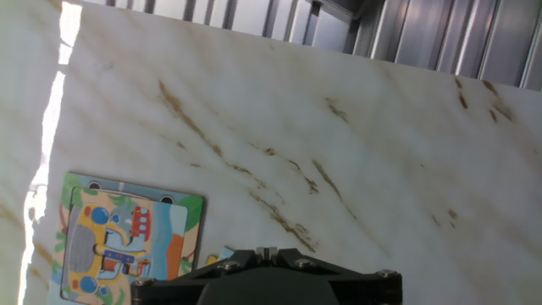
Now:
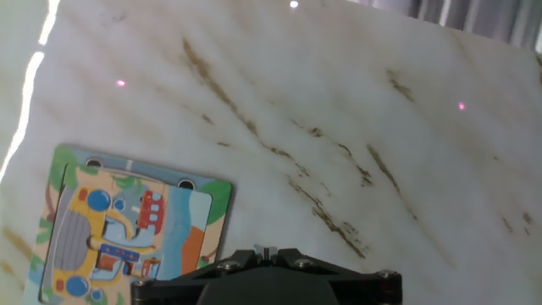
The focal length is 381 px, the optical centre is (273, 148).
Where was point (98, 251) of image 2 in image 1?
[102, 256]
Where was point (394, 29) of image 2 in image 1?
[328, 63]
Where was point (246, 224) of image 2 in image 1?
[218, 230]
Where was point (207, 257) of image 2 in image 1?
[186, 258]
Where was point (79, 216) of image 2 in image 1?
[85, 229]
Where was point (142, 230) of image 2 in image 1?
[135, 237]
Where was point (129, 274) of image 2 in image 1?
[127, 273]
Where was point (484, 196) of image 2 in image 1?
[414, 198]
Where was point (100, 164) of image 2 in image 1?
[99, 187]
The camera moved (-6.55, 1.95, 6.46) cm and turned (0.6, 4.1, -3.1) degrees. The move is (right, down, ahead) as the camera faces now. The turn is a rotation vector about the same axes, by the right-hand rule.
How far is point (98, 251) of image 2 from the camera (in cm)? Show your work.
In image 1: (102, 256)
Lens distortion: small
Corrected for the turn = (102, 256) rotated by (-0.6, -4.1, 3.1) degrees = (62, 254)
Disparity in x = 62 - 98 = -36 px
Pixels from centre = 62 - 273 = -211 px
Depth = (focal length · move right - pixels from centre · move ahead) / disparity = (381 · (-6.55) - (-211) · 6.46) / (-36) = (-2495.55 - (-1363.06)) / (-36) = -1132.49 / (-36) = 31.5 cm
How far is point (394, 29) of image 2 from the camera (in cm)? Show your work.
In image 1: (328, 63)
Lens distortion: small
Corrected for the turn = (328, 63) rotated by (-0.6, -4.1, 3.1) degrees = (305, 70)
Disparity in x = 305 - 394 = -89 px
Pixels from centre = 305 - 273 = 32 px
Depth = (focal length · move right - pixels from centre · move ahead) / disparity = (381 · (-6.55) - 32 · 6.46) / (-89) = (-2495.55 - 206.72) / (-89) = -2702.27 / (-89) = 30.4 cm
